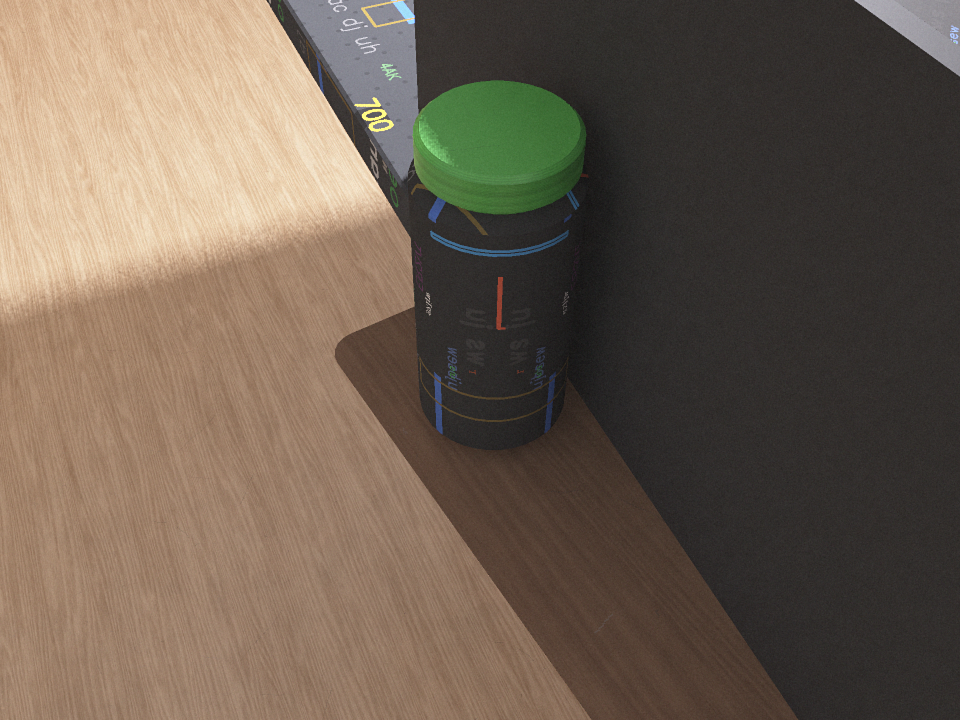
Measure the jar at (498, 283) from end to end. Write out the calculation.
Actual size ≈ 14.1 cm
Edge pixels: (498, 81), (498, 449)
Size in the image = 449 − 81 = 368 px
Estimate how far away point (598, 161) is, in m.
0.342
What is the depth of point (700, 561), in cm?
36.4
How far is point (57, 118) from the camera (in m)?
2.074
